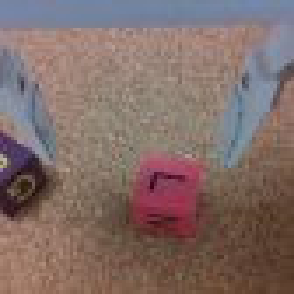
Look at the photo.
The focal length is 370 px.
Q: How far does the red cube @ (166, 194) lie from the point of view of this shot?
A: 20.5 cm
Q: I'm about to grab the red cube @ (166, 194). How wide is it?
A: 3.1 cm
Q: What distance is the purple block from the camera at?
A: 22.7 cm
